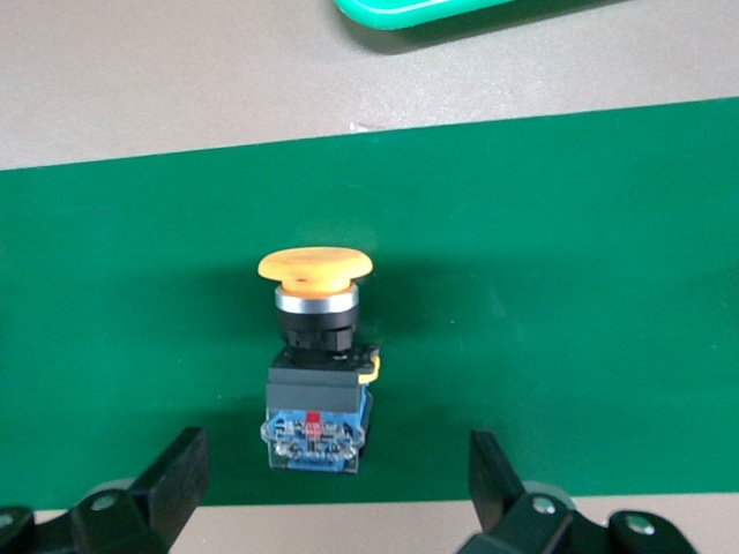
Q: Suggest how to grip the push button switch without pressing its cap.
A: Grip the sides of its body gently.
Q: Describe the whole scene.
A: A push button switch with a yellow-orange mushroom cap and a blue lower section lies on a wide green strip. The strip runs across a pale beige surface, and part of a bright green object shows at the top edge. Two black gripper fingers reach in from the bottom corners.
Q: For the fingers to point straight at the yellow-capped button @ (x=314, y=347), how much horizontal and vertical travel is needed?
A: 0.3 inches to the left, then 1.5 inches up.
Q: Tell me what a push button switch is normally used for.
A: It is pressed by hand to start, stop or signal something in an electrical circuit.
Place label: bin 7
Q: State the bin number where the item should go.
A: Bin 7
